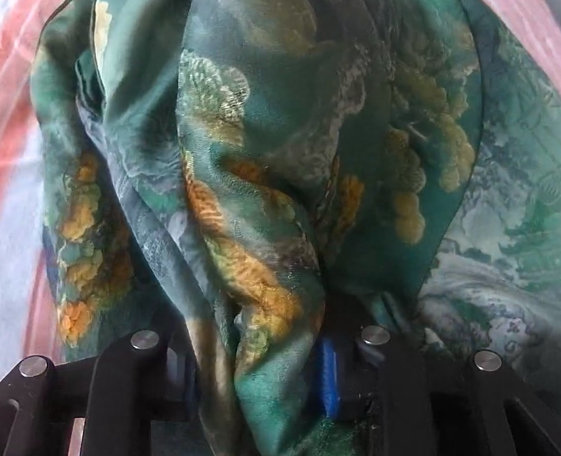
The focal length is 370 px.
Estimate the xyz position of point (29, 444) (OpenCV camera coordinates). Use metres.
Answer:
(-0.041, 0.040, 0.046)

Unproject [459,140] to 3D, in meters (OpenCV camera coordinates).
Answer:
(0.070, -0.031, 0.131)

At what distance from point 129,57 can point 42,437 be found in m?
0.101

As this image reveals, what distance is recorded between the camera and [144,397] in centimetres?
6.6

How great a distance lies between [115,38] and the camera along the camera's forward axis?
98 mm

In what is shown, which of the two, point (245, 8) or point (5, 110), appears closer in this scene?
point (245, 8)

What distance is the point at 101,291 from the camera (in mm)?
101

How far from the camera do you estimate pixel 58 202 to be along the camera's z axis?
0.335 ft

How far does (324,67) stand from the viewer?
0.303 feet

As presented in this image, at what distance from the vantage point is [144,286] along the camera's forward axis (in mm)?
106

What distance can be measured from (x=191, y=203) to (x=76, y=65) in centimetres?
7.3

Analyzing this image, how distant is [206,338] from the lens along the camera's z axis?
8.4 cm

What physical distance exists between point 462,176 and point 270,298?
0.092m

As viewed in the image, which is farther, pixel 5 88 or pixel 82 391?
pixel 5 88

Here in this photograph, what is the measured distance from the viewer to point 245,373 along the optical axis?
0.081m

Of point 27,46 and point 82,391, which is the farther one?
point 27,46

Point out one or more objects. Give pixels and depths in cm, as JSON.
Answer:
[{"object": "large green garment", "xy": [293, 132], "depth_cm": 8.9}]

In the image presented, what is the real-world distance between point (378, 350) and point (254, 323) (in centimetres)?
2.8
